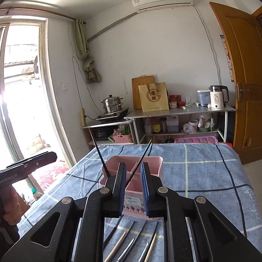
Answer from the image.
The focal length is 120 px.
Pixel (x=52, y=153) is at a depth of 17.1 centimetres.
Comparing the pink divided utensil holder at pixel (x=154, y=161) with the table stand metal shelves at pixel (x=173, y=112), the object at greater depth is the table stand metal shelves.
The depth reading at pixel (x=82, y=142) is 158.6 centimetres.
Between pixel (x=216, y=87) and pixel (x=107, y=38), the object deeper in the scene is pixel (x=107, y=38).
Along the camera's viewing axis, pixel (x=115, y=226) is 25.1 centimetres out.
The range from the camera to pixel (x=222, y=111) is 92.5 centimetres.
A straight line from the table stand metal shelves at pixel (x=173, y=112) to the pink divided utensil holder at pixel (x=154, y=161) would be 99.8 centimetres long.
